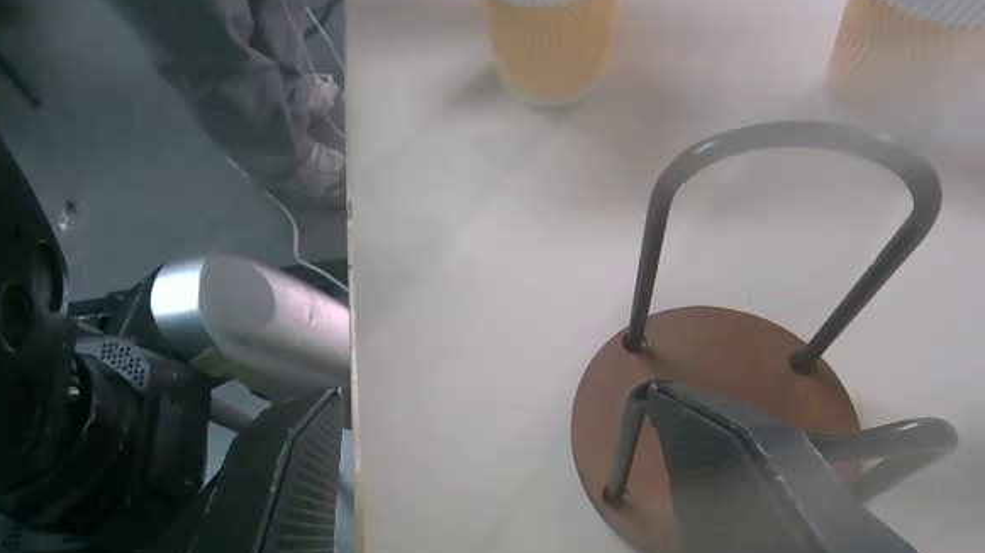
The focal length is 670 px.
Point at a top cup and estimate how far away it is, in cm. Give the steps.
Pixel: (550, 14)
Opposite edges: (487, 22), (614, 22)
Apparent size = 614 − 487 = 127 px
Physical size ≈ 5.7 cm
Distance = focal length × physical size ÷ apparent size = 670 × 5.7 ÷ 127 = 30.1 cm
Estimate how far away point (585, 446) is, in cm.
25.8
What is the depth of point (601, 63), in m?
0.321
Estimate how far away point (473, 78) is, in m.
0.344
